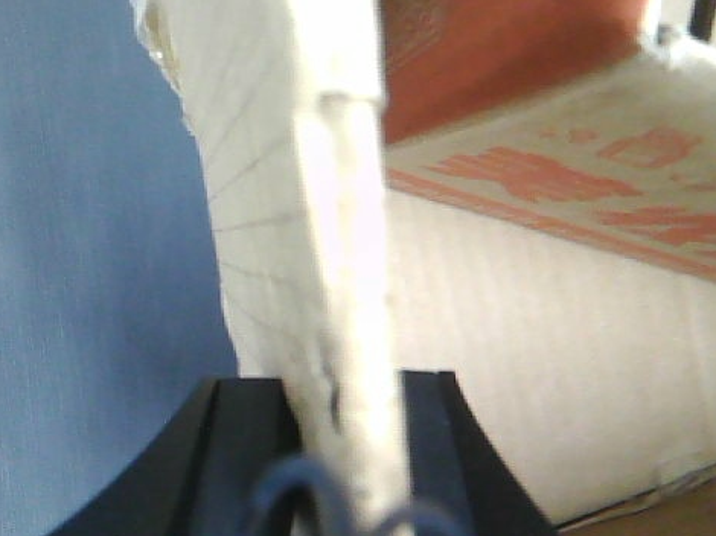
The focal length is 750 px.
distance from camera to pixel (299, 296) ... 3 in
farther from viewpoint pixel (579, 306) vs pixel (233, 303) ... pixel (579, 306)
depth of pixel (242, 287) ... 5 in
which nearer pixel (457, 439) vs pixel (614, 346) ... pixel (457, 439)
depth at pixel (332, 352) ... 3 in
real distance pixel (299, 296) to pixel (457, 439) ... 1 in
